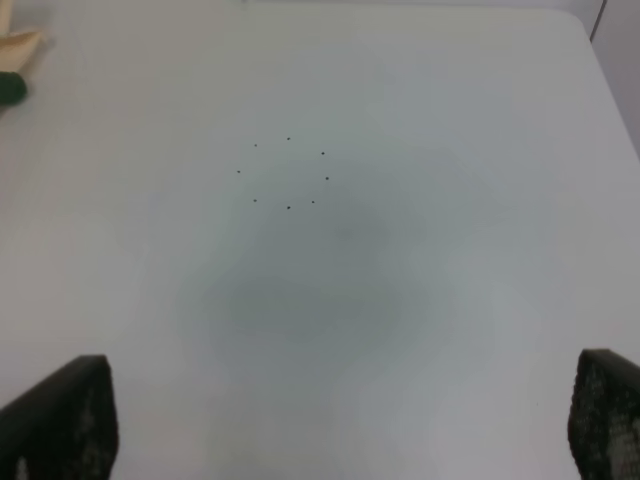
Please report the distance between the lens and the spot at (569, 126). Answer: Approximately 57.4 centimeters
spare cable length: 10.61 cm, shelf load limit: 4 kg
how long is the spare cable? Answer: 10.61 cm
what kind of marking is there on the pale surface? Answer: there's a loose ring of small black dots on it.
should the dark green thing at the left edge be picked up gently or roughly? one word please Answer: gently
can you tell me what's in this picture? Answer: it's a mostly bare, pale tabletop with some small black dots on it, a dark green object and something tan at the upper left, and dark gripper fingers at the bottom corners.
